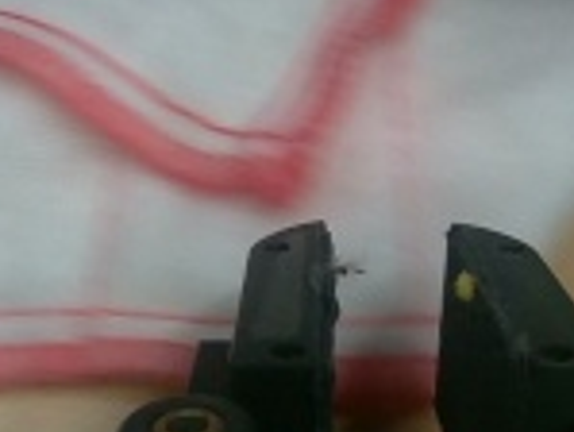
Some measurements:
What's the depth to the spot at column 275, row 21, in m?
0.158 metres
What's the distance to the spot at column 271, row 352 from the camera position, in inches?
2.9 inches
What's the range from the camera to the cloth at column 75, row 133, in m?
0.144 metres
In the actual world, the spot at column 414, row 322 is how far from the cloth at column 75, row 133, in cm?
6.9 centimetres
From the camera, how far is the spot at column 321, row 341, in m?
0.078 metres
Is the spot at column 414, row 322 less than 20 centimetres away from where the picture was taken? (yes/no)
yes
